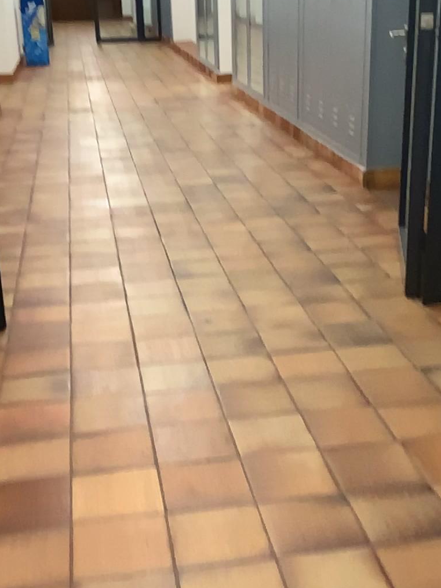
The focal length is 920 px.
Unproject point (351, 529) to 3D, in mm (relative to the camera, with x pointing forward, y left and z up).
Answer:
(2403, -342, -614)

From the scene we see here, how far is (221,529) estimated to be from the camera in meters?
2.42

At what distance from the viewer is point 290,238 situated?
4.96 metres

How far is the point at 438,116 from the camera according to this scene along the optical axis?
3.63 metres

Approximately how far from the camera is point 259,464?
8.98ft

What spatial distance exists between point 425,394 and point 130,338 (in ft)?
3.98

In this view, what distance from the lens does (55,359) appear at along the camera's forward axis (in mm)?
3524

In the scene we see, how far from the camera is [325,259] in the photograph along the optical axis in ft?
15.2

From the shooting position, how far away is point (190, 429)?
296cm

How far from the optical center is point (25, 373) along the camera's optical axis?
3413mm

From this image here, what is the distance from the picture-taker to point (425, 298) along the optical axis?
12.8 ft

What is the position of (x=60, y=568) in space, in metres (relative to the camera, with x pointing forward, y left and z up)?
(2.28, 0.40, -0.68)

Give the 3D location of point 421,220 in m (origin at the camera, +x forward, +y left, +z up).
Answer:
(3.79, -0.82, 0.30)
